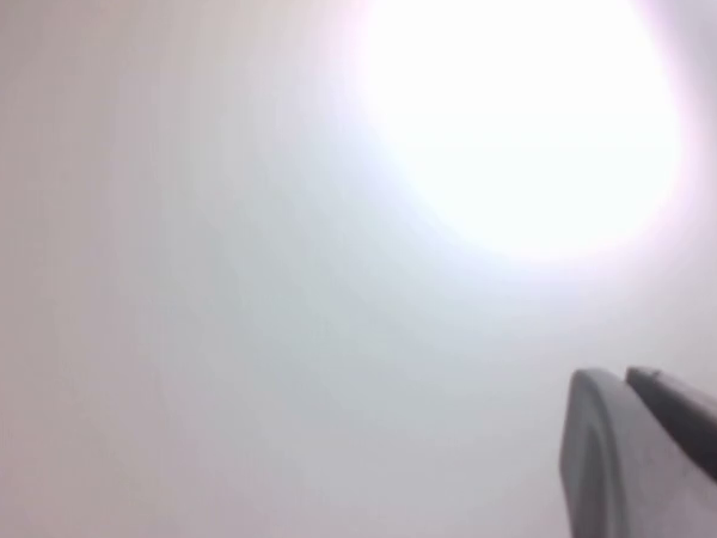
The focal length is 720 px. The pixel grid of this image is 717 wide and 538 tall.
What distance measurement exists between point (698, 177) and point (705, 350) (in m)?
0.189

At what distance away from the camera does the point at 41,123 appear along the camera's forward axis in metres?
0.650

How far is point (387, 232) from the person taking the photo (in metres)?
0.728

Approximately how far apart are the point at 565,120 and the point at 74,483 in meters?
0.598

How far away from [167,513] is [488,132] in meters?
0.484

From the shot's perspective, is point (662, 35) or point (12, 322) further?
point (662, 35)

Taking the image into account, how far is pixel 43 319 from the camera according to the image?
0.634 metres

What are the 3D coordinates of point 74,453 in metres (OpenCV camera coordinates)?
(-0.236, 0.154, 0.593)

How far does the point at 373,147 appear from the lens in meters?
0.734

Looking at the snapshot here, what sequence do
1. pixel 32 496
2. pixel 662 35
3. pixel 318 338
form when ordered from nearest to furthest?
pixel 32 496, pixel 318 338, pixel 662 35

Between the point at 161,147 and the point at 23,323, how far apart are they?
20.2 centimetres

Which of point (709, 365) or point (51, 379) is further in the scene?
point (709, 365)

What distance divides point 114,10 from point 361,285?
345 mm

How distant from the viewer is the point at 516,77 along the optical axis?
772 millimetres

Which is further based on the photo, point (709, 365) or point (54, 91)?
point (709, 365)

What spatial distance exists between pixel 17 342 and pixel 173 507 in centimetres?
19.9

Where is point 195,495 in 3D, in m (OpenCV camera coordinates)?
(-0.136, 0.189, 0.594)

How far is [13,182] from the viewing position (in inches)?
25.23

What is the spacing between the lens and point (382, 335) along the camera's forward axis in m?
0.696

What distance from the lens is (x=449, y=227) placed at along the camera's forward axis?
74.1 centimetres

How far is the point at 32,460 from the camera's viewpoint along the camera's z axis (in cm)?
58.4

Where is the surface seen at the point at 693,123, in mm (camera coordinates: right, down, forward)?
(366, -159, 807)

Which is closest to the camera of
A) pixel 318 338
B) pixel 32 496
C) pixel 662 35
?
pixel 32 496
